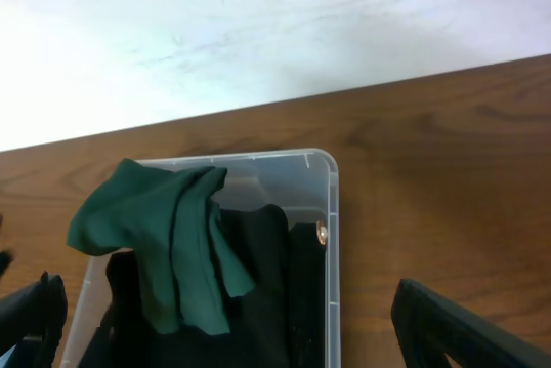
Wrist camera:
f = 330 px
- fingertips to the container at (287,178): 311 mm
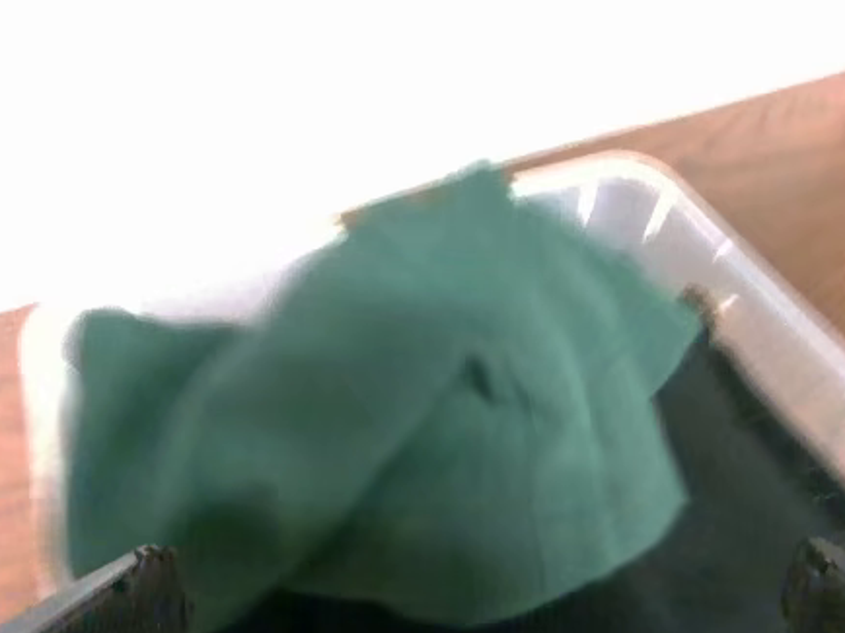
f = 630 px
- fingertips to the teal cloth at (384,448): 77 mm
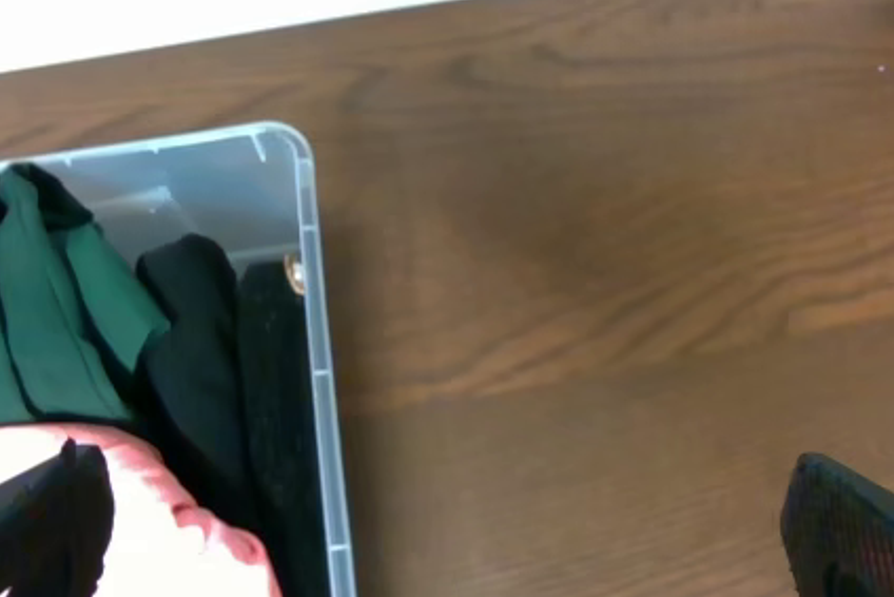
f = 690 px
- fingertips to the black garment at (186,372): 279 mm
